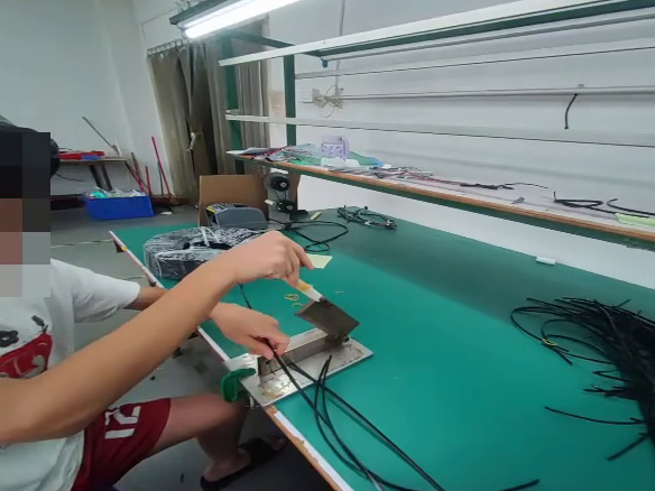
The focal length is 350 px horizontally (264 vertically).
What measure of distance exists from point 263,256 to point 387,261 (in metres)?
0.866

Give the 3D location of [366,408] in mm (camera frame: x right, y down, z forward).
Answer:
(65, 364, 557)

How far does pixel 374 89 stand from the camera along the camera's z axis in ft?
5.889

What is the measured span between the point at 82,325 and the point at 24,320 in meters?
0.148

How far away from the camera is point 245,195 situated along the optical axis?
1.559m

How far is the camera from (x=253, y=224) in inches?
59.44

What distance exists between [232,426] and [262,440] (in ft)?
0.905

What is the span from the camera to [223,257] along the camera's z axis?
0.462 meters

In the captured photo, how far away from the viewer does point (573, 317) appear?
2.821 ft

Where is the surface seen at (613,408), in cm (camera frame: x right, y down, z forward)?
(50.6, 38.6, 53.6)

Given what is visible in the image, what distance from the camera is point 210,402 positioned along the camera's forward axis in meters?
0.911

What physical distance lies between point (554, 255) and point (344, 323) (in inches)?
45.65

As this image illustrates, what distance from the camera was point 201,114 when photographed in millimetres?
3780

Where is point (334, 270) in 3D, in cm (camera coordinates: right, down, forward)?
(2.5, 11.4, 115.5)

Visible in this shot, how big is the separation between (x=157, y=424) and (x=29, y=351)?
41.0 centimetres

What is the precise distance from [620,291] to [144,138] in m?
5.506

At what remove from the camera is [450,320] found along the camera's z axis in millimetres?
843

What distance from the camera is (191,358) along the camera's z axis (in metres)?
1.848
